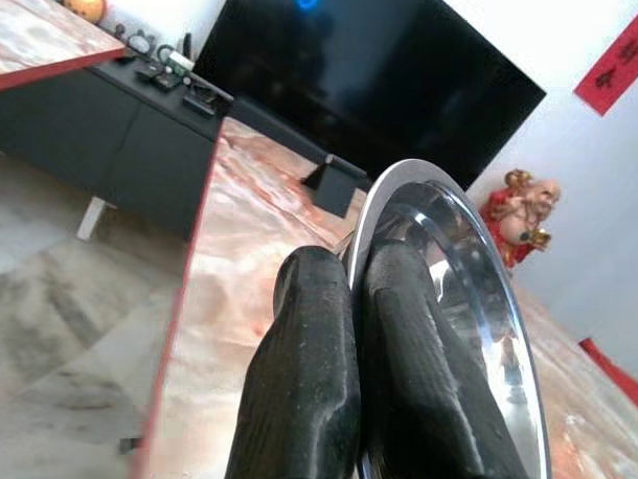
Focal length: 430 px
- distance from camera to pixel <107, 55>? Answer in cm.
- Around 68.9 cm.
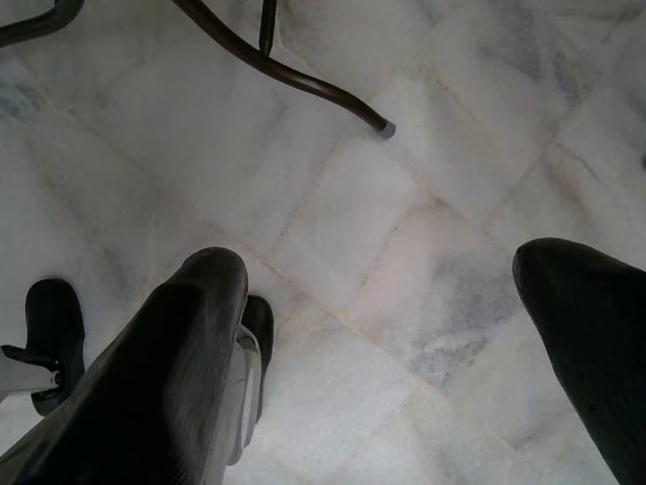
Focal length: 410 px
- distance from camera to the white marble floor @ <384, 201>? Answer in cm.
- Around 65.3 cm.
